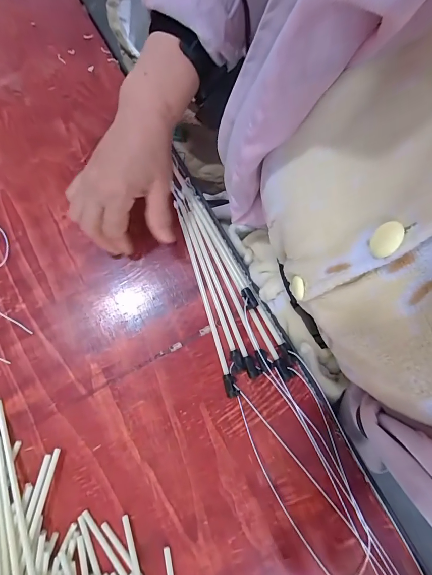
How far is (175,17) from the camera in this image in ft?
0.936

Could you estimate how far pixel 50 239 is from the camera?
0.376 metres

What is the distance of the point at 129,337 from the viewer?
347mm

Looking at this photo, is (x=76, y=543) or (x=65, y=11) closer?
(x=76, y=543)

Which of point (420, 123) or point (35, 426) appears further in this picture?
point (35, 426)

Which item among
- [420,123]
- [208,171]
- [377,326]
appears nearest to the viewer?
[420,123]

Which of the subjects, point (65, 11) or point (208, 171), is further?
point (208, 171)

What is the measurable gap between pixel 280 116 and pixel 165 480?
13.12 inches

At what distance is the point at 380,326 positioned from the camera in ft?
0.678

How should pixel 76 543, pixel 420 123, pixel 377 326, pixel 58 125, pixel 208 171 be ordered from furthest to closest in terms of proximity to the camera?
1. pixel 208 171
2. pixel 58 125
3. pixel 76 543
4. pixel 377 326
5. pixel 420 123

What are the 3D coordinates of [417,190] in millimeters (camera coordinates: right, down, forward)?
(109, -52, 181)

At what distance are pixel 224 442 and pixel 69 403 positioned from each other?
16.9cm

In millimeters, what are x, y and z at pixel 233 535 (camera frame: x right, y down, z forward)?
(17, 246, 305)

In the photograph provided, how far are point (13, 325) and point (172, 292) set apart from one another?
18.0cm

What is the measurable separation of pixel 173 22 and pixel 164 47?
18mm

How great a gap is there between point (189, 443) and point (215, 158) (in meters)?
0.558

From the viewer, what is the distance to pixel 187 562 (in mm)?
298

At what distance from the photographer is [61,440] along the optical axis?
1.062 feet

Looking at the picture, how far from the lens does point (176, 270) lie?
1.204 feet

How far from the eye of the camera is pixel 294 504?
1.024 ft

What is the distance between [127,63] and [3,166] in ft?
1.030

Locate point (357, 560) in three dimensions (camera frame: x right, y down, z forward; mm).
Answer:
(135, 263, 299)

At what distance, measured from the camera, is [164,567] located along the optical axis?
0.295 metres
